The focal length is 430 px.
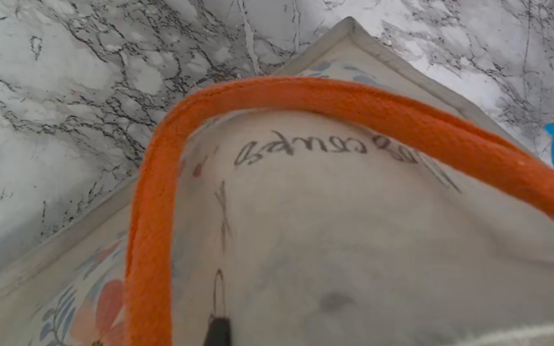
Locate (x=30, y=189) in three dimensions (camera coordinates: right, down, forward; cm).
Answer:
(-17.2, 1.0, 28.8)

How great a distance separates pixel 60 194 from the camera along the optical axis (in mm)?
298

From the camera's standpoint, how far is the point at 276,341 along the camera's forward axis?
8.5 centimetres

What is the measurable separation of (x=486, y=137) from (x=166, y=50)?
26.8 cm

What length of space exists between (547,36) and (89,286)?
0.585m

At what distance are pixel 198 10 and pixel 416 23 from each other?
241mm

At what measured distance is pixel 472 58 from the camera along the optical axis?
0.493 metres

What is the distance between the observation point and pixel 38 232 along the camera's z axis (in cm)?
29.2

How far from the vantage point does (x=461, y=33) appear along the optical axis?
485 mm

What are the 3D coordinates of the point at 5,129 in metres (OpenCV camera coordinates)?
(-0.188, -0.028, 0.278)

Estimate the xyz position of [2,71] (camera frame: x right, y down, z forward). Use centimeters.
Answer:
(-19.1, -6.6, 27.3)

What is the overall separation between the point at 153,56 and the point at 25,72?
0.094 metres

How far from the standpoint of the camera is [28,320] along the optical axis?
246mm

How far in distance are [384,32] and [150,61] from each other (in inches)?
9.43

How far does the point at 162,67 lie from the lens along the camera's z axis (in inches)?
12.92

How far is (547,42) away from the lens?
0.554 meters

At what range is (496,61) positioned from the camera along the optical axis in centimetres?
51.1
